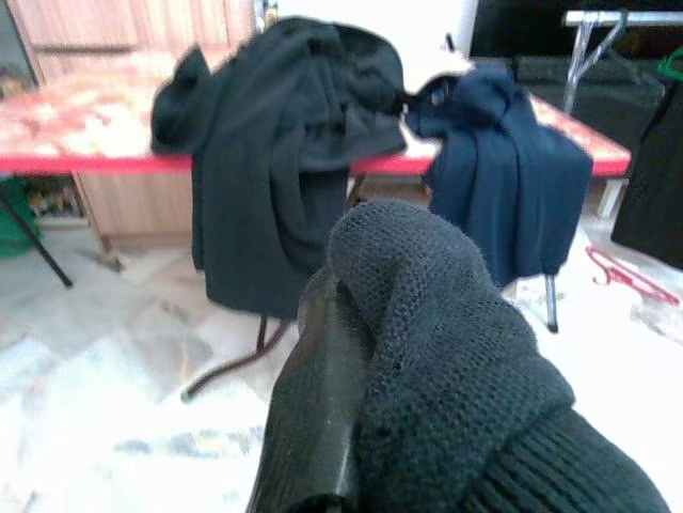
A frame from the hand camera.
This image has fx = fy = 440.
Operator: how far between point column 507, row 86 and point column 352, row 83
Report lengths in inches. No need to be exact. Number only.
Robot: 7
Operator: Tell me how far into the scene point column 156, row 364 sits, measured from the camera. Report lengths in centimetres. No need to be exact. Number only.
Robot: 117
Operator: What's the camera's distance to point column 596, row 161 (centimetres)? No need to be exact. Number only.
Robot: 52
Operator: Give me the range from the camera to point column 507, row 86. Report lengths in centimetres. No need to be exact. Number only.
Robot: 51
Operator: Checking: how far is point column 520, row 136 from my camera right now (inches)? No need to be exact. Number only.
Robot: 20
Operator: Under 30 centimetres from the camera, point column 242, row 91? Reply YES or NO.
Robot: NO.
